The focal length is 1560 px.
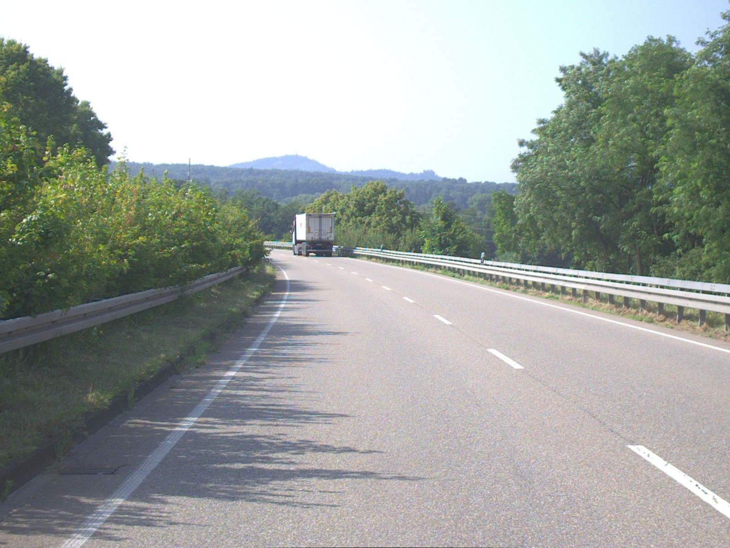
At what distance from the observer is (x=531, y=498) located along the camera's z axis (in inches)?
389

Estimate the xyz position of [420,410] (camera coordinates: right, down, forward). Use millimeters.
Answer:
(540, 1315, 15219)

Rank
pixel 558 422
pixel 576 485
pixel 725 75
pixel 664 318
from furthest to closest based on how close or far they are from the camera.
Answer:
pixel 725 75 > pixel 664 318 > pixel 558 422 > pixel 576 485

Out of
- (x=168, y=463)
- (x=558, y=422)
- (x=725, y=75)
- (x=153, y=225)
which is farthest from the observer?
(x=725, y=75)

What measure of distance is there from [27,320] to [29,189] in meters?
1.48

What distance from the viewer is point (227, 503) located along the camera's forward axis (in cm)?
959

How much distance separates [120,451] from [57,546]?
152 inches

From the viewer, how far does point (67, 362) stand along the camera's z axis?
16155mm

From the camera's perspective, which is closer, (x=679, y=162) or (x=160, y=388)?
(x=160, y=388)

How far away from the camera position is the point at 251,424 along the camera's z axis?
13901 mm

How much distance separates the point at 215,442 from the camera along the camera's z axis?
41.2 feet

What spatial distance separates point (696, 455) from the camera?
1209 cm

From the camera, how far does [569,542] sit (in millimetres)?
8351

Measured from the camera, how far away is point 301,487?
10.3 meters

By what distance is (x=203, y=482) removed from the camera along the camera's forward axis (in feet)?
34.0

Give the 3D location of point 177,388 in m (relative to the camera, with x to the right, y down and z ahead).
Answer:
(-2.06, 1.25, 17.19)

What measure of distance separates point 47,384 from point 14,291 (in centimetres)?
161

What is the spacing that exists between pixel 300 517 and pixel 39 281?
240 inches

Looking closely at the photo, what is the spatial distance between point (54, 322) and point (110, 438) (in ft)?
9.00

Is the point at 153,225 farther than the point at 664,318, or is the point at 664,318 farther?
the point at 664,318

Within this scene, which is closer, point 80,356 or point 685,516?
point 685,516

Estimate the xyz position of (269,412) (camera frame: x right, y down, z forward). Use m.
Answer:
(-0.91, 1.31, 14.87)

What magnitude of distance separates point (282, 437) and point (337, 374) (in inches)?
250
